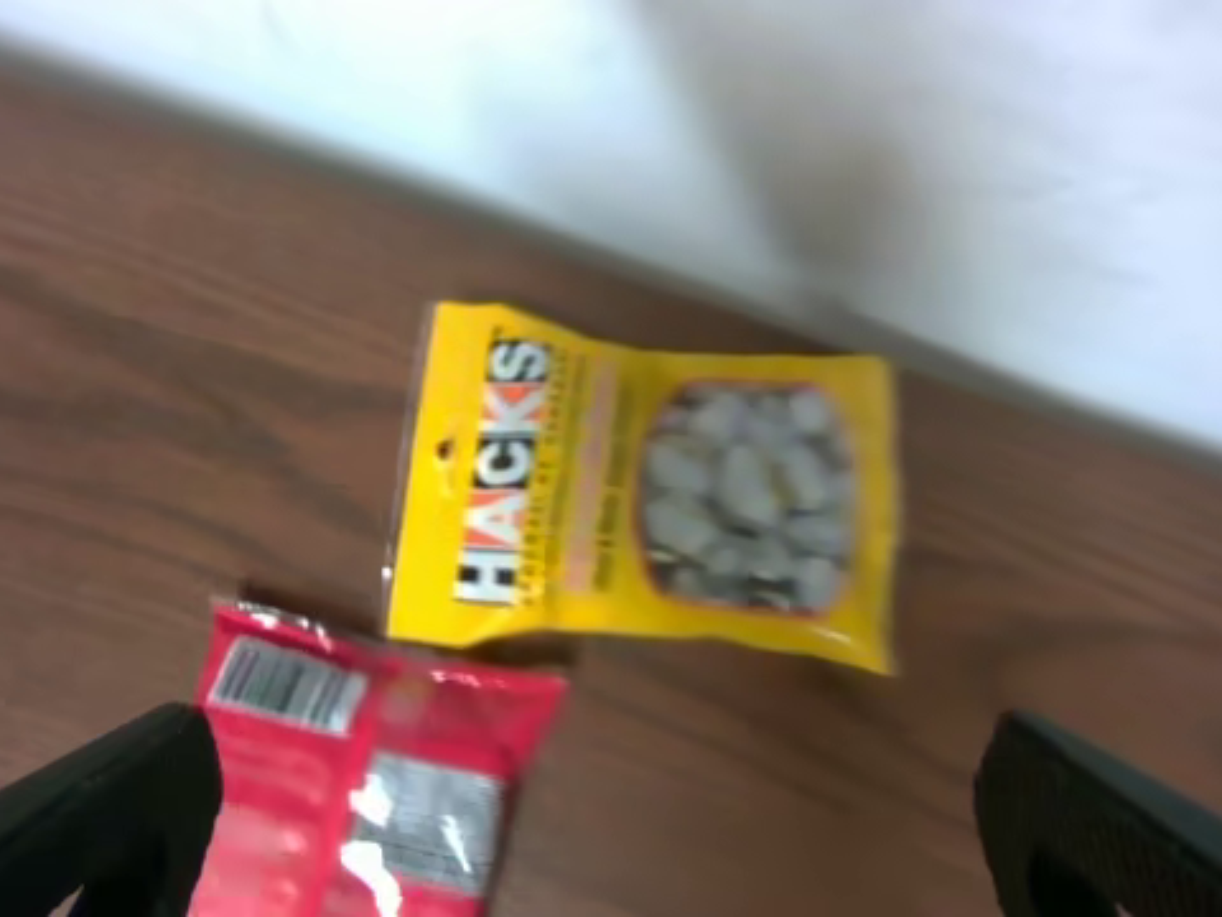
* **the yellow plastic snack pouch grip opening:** 9.9 cm
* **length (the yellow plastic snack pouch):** 16.2 cm
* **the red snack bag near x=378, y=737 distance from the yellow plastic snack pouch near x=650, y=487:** 11.2 cm
